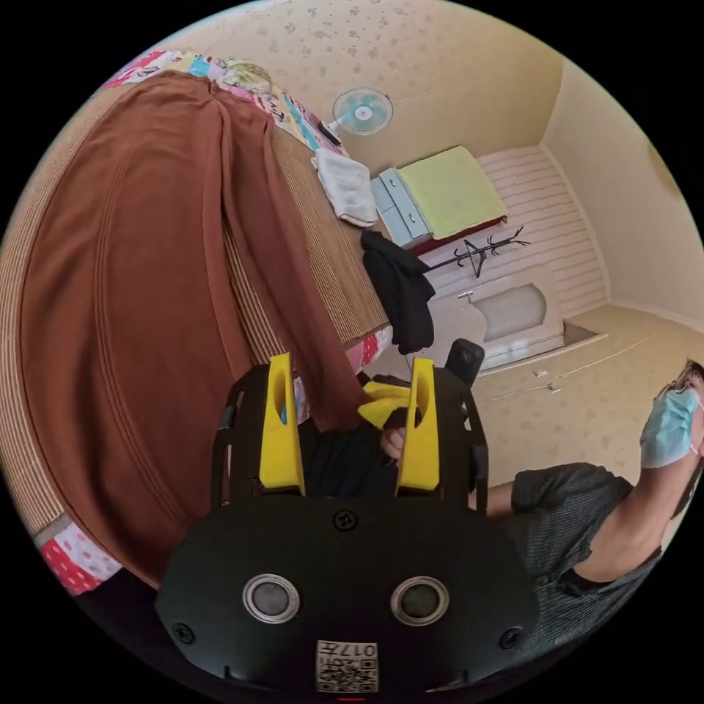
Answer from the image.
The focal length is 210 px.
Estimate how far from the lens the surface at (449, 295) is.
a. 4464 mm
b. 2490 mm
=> b.
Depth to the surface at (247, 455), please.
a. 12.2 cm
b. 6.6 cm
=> b.
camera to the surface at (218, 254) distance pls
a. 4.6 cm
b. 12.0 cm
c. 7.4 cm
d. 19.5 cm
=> d.
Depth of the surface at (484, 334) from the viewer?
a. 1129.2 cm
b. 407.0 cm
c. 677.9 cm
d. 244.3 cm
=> d.
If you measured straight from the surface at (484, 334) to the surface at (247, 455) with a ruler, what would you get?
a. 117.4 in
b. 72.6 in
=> a.
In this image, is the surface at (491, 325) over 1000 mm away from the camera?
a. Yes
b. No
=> a.
